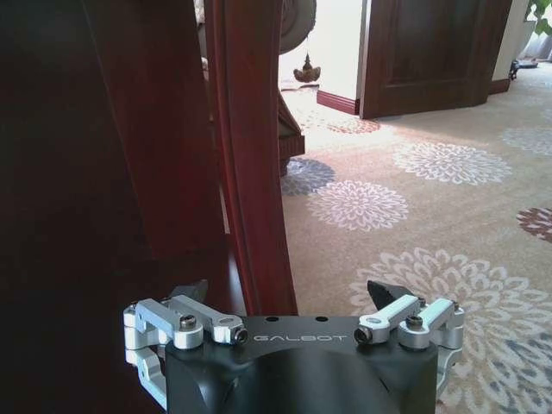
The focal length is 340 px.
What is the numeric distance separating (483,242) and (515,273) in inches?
4.90

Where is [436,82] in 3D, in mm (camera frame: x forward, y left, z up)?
(1916, -941, 727)

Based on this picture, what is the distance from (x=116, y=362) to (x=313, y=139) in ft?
4.494

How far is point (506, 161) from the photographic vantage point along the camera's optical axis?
4.383 feet

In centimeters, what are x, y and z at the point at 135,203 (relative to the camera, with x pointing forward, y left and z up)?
(72.3, 29.4, 1.3)

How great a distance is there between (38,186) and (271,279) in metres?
0.489

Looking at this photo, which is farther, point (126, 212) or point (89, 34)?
point (126, 212)

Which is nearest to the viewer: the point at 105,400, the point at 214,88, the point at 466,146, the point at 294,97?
the point at 214,88

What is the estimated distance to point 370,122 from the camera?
1.877 m

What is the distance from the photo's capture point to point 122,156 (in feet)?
2.202

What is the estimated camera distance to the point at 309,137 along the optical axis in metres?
1.728

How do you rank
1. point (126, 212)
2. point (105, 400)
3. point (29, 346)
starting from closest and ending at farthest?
1. point (105, 400)
2. point (29, 346)
3. point (126, 212)

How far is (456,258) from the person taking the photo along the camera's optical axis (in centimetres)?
84.7

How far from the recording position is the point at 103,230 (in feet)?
2.347

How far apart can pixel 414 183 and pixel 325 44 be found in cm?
132.0

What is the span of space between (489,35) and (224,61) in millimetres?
2173

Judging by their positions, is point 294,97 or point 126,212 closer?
point 126,212

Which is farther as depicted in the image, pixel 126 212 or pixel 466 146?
pixel 466 146

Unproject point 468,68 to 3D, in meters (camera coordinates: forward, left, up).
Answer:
(1.921, -1.129, 0.810)

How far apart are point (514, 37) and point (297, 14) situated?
6.466ft

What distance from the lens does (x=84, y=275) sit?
0.735 m

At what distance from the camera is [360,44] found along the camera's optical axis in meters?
1.815

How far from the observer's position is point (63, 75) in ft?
1.874
